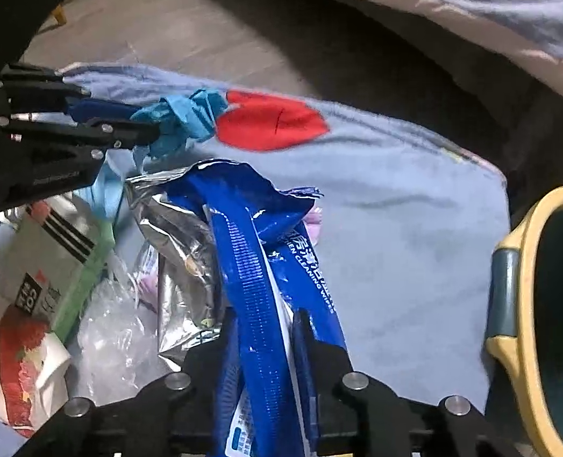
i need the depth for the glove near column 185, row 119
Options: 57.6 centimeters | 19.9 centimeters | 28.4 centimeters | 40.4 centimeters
19.9 centimeters
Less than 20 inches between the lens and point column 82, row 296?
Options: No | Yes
Yes
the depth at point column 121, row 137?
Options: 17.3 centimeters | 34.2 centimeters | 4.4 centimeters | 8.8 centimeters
17.3 centimeters
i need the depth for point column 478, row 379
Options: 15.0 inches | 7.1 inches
7.1 inches
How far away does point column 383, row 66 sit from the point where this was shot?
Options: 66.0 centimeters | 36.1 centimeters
66.0 centimeters
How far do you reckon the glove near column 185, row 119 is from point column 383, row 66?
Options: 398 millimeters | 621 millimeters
621 millimeters
